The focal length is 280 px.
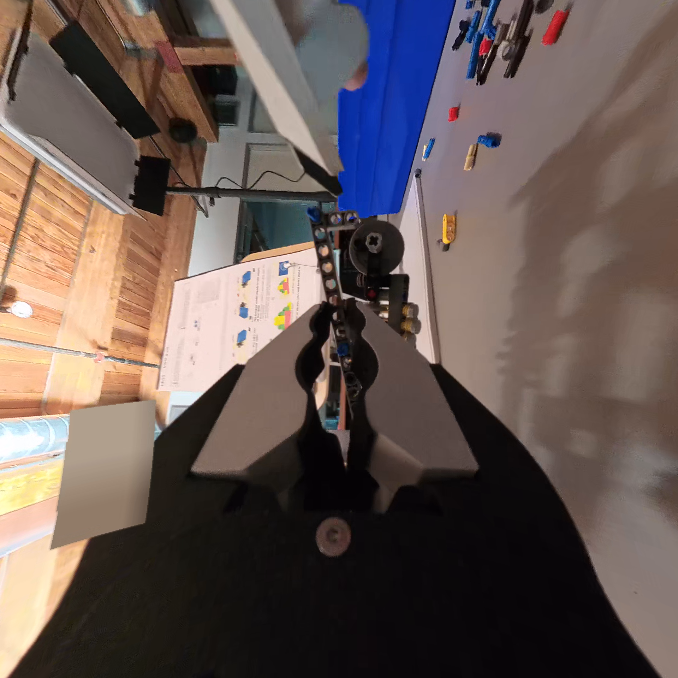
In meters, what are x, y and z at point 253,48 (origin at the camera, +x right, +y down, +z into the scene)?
(-0.027, -0.090, 0.088)

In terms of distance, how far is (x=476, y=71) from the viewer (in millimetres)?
206

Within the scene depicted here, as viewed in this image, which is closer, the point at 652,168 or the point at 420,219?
the point at 652,168

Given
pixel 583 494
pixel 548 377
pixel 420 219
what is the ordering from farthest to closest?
pixel 420 219 → pixel 548 377 → pixel 583 494

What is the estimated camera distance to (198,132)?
4.585 metres

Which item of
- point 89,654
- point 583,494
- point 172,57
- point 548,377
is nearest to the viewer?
point 89,654

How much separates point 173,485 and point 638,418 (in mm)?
132

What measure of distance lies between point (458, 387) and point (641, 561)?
0.077m

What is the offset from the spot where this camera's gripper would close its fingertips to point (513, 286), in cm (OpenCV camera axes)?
(9.5, -1.4, 0.3)

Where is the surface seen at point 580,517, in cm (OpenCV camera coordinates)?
(9.2, 6.8, 10.9)

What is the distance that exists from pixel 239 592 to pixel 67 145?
0.864 meters

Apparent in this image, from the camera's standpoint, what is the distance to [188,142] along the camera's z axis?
4.377m

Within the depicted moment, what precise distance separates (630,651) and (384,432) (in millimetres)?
49

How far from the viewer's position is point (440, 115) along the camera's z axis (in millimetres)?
278

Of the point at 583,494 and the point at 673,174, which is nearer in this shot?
the point at 673,174

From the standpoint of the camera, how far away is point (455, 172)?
23.8 cm

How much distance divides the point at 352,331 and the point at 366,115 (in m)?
0.320

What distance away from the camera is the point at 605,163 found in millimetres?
102

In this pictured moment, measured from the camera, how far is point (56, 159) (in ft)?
1.828

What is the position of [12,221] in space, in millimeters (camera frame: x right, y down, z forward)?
(-2671, -965, 2330)

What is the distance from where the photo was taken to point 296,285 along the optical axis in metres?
0.566

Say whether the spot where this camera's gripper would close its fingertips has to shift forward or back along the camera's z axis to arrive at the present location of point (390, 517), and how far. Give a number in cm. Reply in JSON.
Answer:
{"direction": "back", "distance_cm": 10.0}

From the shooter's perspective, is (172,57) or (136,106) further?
(172,57)

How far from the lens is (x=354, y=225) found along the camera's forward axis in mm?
137

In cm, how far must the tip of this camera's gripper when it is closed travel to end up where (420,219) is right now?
23.3

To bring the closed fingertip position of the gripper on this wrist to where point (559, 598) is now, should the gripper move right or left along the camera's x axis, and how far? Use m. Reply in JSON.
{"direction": "right", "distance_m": 0.033}

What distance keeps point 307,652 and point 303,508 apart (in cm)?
5.1
